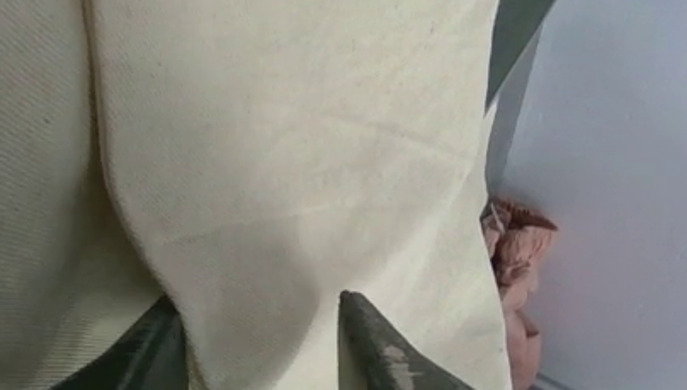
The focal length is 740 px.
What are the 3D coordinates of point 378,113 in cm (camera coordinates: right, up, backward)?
(0.8, 1.9, -17.6)

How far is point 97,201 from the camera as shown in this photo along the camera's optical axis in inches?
4.70

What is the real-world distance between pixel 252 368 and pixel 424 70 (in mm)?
83

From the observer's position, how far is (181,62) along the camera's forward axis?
122 millimetres

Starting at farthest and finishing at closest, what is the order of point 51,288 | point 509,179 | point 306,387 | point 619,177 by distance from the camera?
1. point 509,179
2. point 619,177
3. point 306,387
4. point 51,288

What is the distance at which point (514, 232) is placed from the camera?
0.687 m

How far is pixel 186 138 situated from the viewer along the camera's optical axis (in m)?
0.129

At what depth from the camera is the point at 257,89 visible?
14.1 cm

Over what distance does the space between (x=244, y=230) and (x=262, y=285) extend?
1.4 cm

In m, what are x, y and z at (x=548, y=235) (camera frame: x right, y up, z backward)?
(0.199, -0.041, -0.747)

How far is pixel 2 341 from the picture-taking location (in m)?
0.112

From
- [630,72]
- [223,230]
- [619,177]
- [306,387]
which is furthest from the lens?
[619,177]

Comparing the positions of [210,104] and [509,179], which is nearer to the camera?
[210,104]

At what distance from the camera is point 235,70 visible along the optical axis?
13.4 centimetres

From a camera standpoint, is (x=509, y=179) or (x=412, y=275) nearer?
(x=412, y=275)

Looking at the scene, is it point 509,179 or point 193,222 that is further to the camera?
point 509,179

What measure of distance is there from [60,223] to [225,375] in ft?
0.163

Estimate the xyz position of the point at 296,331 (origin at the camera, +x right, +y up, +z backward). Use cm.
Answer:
(-1.1, -3.1, -16.5)

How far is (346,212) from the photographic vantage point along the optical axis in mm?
177

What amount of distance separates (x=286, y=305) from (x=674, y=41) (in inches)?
18.79

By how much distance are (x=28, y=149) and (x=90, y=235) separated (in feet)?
0.077

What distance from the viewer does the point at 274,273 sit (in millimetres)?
157

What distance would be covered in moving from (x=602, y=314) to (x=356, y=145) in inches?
29.24
